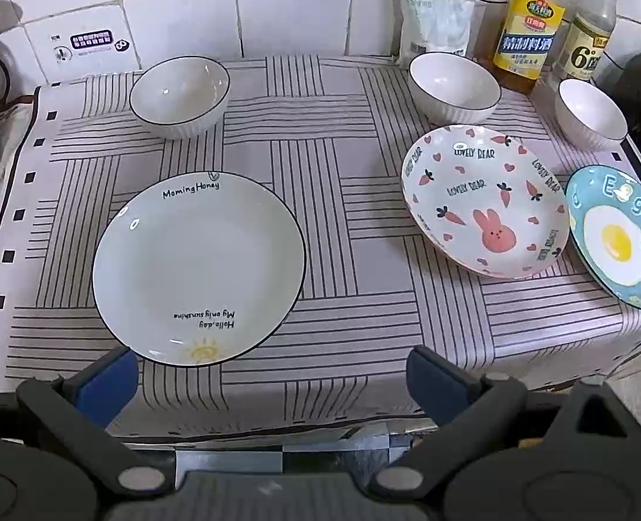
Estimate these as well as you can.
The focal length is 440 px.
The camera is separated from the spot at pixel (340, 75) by 57.2 centimeters.
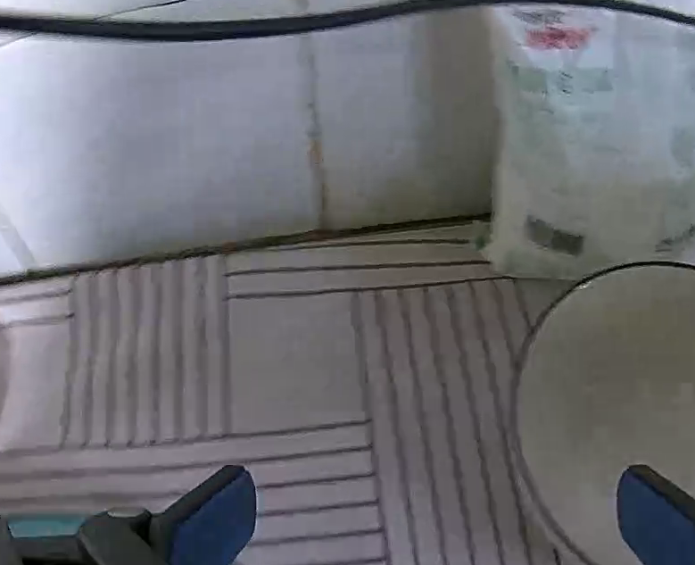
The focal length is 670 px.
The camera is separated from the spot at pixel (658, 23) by 18.1 centimeters.
